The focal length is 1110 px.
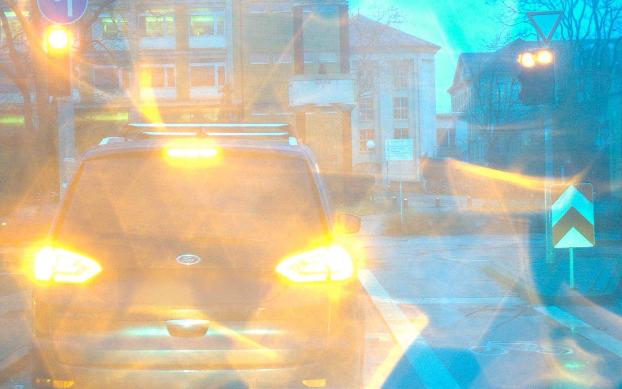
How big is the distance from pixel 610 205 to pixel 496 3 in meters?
4.33

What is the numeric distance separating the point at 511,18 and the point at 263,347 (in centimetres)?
1178

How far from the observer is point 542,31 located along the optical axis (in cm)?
1615

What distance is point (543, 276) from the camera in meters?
13.3

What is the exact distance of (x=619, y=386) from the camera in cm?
1288

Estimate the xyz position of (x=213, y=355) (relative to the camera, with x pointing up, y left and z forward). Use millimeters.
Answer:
(-811, 469, 5487)

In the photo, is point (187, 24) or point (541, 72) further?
point (541, 72)

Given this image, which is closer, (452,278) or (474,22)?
(452,278)

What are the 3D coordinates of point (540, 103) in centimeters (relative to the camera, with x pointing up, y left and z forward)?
(104, -277, 1328)

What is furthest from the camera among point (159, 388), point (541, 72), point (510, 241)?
point (541, 72)

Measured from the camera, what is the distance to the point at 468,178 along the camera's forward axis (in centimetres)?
1345

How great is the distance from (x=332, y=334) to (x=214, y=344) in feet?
1.93

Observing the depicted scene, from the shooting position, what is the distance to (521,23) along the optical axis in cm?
1323

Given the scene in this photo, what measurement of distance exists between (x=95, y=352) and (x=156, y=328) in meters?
0.33

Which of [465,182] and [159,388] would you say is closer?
[159,388]

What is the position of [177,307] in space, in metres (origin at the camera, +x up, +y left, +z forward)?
(-0.57, 0.65, 5.50)

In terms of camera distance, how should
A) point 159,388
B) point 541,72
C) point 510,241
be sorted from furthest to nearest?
1. point 541,72
2. point 510,241
3. point 159,388

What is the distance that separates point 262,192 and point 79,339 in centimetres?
117

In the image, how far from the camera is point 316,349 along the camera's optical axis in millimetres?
5569

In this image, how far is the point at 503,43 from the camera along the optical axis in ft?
53.8

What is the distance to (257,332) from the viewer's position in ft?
18.1

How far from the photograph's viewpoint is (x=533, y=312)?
13.2 metres

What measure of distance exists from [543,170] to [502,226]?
0.82 meters
